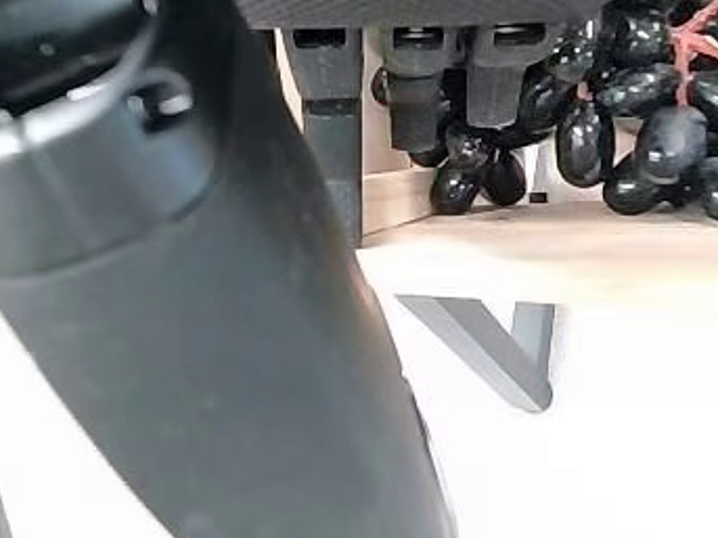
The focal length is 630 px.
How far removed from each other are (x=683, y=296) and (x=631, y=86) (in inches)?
3.99

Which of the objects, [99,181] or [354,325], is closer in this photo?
[99,181]

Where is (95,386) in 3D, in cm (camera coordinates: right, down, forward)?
(-2.7, 1.2, 6.5)

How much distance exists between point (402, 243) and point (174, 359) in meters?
0.161

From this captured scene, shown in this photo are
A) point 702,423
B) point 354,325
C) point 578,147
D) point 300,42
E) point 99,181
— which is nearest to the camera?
point 99,181

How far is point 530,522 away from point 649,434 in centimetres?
10.6

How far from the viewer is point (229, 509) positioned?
0.077 metres

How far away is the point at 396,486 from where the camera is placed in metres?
0.085

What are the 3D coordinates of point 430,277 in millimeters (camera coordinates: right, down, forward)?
(21, 2, 189)

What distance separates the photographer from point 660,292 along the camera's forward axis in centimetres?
15.6

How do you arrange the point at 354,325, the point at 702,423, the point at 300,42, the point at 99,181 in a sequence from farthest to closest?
the point at 702,423
the point at 300,42
the point at 354,325
the point at 99,181

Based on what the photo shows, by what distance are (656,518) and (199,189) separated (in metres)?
0.472

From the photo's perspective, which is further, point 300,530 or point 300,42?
point 300,42

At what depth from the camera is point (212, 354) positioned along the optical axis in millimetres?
64

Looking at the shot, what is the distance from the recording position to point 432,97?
174mm

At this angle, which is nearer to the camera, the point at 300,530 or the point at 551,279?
the point at 300,530

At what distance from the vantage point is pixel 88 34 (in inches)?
2.00

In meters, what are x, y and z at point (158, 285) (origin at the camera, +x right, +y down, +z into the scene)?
(-0.019, 0.001, 0.058)

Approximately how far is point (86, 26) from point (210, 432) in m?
0.042

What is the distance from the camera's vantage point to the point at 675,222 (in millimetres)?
217

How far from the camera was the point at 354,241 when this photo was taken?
0.625ft

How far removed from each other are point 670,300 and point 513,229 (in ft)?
0.263

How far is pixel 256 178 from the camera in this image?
0.060 metres
